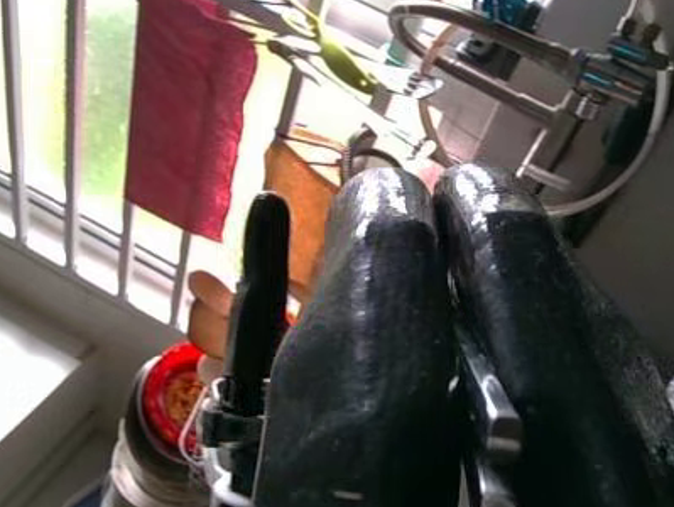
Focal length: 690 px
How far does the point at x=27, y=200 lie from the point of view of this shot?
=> 112.4 centimetres
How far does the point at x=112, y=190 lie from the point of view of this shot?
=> 106.2 centimetres
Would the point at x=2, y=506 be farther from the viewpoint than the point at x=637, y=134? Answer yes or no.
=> yes
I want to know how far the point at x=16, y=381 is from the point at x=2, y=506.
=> 21.2 centimetres
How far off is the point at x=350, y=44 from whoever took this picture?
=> 73.3 centimetres
